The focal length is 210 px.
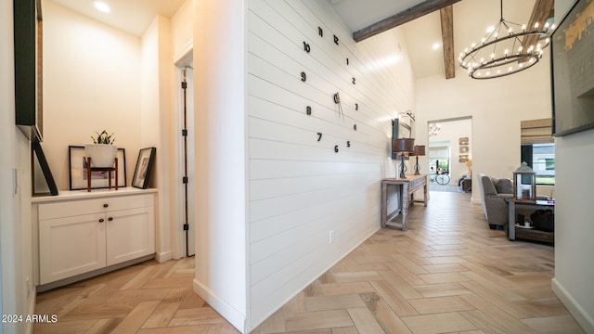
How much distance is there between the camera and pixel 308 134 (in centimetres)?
184

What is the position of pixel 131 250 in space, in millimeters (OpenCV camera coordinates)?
(-1778, 891, 2242)

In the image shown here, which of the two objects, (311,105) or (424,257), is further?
(424,257)

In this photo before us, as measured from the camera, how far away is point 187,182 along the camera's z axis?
8.32 feet

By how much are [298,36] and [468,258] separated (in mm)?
2923

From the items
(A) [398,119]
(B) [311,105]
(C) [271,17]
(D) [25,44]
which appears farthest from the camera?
(A) [398,119]

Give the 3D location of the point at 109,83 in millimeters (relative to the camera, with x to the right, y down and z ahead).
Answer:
(-2275, -1017, 2529)

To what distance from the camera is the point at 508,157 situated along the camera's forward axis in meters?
5.68

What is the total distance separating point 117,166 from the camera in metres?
2.40

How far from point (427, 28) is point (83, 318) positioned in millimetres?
7923

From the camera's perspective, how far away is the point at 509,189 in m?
3.63

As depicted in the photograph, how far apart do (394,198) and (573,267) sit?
3.05 metres

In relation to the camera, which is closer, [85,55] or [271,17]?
[271,17]

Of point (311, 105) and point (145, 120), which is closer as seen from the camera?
point (311, 105)

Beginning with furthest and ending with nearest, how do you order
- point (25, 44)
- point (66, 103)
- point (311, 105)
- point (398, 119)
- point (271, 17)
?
1. point (398, 119)
2. point (66, 103)
3. point (311, 105)
4. point (271, 17)
5. point (25, 44)

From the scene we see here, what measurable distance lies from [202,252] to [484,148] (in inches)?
296

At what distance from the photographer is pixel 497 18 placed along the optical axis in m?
4.91

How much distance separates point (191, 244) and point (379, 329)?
85.7 inches

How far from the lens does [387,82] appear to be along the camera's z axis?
402 centimetres

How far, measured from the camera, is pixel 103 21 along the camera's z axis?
2.47 m

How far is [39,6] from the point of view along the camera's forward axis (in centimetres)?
159

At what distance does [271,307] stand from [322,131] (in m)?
1.52

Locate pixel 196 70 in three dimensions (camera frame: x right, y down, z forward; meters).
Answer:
(-0.84, -0.81, 1.75)
